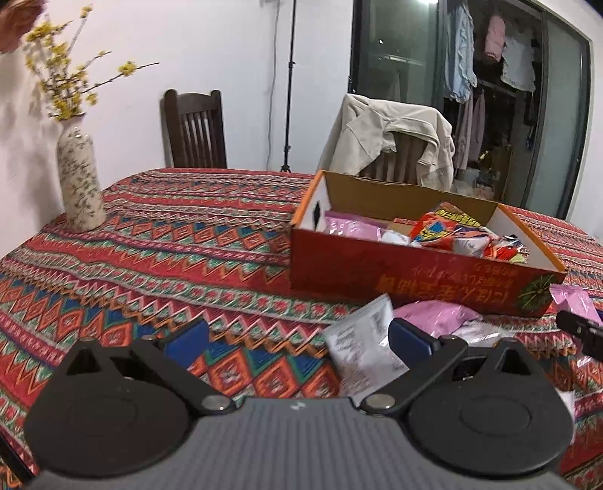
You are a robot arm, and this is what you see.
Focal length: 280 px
The estimated depth of the spot at (311,396) from the camera is 18 cm.
In the comparison between the flowered vase seen at (79,181) and the white packet seen at (362,339), the closer to the camera is the white packet.
The box seen at (415,275) has a depth from the camera of 25 cm.
Measured point to point, the white packet seen at (362,339) and the flowered vase seen at (79,181) are 45 cm apart.
The segment joining the spot at (212,175) and the box seen at (415,275) has a length of 55 cm.
Between the spot at (116,285) and the spot at (215,399), the one that lies farther from the camera is the spot at (116,285).
